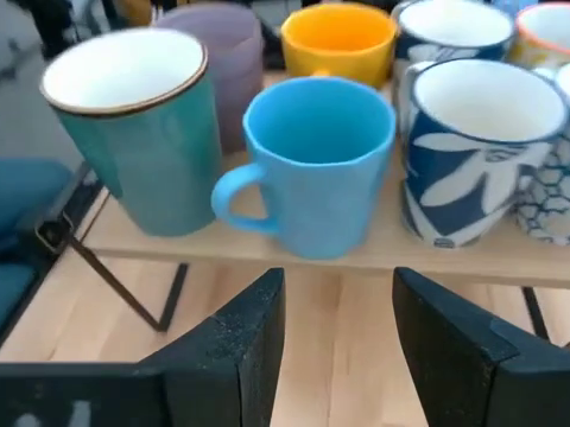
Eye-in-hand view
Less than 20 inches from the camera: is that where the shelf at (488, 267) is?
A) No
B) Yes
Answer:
B) Yes
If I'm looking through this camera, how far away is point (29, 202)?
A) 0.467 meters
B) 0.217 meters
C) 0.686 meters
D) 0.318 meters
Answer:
C) 0.686 meters
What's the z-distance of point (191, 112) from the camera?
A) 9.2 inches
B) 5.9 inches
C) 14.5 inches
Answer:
A) 9.2 inches
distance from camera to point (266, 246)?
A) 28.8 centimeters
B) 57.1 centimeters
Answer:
A) 28.8 centimeters
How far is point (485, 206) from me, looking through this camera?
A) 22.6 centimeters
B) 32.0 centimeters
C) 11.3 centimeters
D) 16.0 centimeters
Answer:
A) 22.6 centimeters
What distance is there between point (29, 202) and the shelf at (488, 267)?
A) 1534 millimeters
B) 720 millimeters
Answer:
B) 720 millimeters
